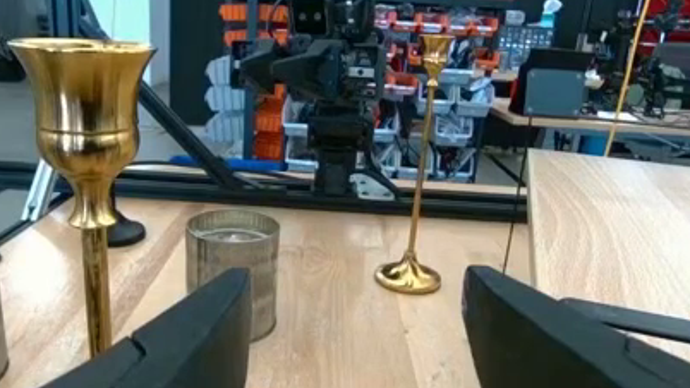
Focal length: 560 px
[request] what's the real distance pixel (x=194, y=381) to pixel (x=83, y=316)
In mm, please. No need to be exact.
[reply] 442 mm
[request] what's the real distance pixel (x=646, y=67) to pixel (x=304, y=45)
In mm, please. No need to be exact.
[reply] 2414 mm
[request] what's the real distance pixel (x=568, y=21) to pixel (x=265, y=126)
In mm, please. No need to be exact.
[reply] 2296 mm
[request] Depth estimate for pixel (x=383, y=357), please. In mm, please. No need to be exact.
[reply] 442 mm
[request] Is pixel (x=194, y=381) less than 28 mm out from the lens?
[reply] no
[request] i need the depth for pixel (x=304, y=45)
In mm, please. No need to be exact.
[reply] 594 mm
